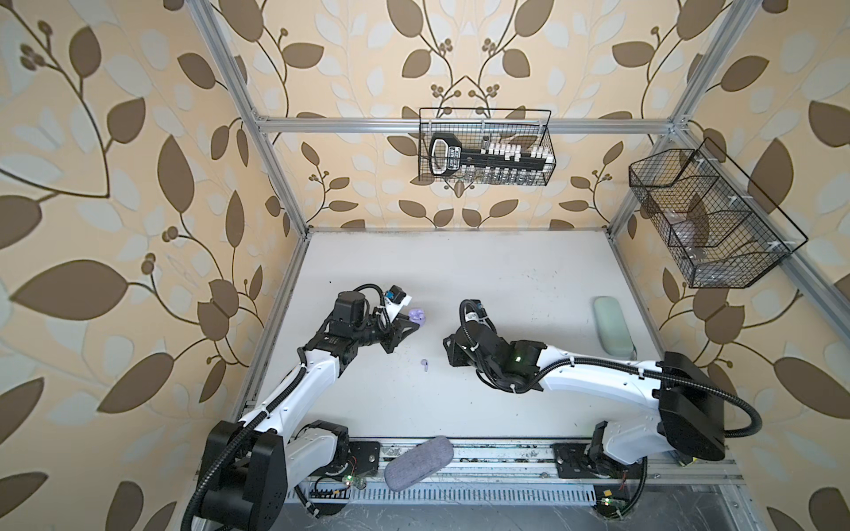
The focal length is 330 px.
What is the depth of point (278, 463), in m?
0.416
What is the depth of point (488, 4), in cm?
73.5
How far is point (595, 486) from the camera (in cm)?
72.0
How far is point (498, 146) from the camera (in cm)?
82.4
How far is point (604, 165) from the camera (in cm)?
104.9
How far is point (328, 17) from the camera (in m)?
0.755
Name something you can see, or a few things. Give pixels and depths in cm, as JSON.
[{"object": "purple round charging case", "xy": [417, 315], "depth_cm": 82.0}, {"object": "black socket holder rail", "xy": [508, 163], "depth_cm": 84.0}, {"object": "grey felt glasses case", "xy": [434, 455], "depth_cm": 72.9}]
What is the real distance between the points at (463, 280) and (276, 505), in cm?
77.2
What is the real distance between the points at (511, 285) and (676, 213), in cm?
47.9
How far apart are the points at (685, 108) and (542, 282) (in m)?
0.614
